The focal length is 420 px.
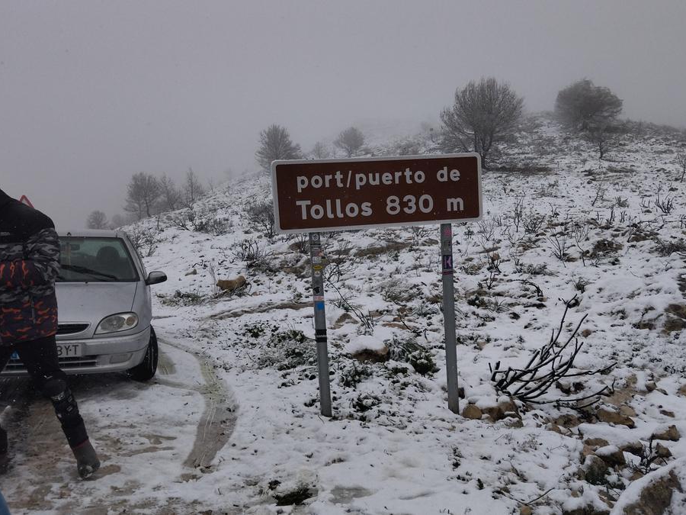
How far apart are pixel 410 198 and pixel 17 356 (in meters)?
3.59

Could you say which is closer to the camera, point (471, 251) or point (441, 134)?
point (471, 251)

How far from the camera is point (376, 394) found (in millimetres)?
3991

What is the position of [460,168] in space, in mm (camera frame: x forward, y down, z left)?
(3549, -746, -987)

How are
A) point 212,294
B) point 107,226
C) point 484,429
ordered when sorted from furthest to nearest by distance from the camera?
point 107,226 → point 212,294 → point 484,429

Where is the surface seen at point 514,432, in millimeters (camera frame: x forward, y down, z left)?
(3317, 1382, -1350)

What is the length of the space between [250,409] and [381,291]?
4.15 m

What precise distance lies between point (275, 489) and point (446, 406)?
70.7 inches

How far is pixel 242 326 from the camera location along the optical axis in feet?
21.7

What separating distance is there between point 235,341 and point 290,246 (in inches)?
219

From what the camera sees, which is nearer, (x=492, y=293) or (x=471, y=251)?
(x=492, y=293)

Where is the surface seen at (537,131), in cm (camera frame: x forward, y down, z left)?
(3712, -1111, -1720)

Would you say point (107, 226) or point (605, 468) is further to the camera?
point (107, 226)

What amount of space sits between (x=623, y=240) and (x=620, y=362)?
4.81m

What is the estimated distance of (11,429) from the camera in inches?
129

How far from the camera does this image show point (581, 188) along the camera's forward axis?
16323mm

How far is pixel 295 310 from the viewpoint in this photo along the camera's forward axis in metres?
7.13

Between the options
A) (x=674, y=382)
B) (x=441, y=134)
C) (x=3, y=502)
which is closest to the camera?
(x=3, y=502)

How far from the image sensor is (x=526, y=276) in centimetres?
760

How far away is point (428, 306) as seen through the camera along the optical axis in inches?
257

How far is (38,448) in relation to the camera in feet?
10.1

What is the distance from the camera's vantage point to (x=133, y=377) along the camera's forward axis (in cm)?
434

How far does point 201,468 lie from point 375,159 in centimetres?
260
